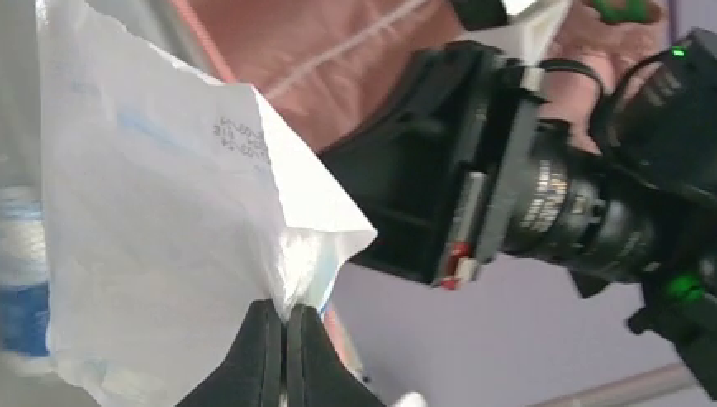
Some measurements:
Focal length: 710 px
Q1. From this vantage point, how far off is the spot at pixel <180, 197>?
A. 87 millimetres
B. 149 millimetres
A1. B

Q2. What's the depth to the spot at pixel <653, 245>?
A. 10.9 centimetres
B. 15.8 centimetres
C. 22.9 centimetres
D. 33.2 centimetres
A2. D

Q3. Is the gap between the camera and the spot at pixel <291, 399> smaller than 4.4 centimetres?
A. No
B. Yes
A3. A

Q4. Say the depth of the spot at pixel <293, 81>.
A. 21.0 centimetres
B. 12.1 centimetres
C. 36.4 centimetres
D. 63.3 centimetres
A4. D

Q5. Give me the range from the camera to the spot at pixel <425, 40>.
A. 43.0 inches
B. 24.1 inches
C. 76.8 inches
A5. B

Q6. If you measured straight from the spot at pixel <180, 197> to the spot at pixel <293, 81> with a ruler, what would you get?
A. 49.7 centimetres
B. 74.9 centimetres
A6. A

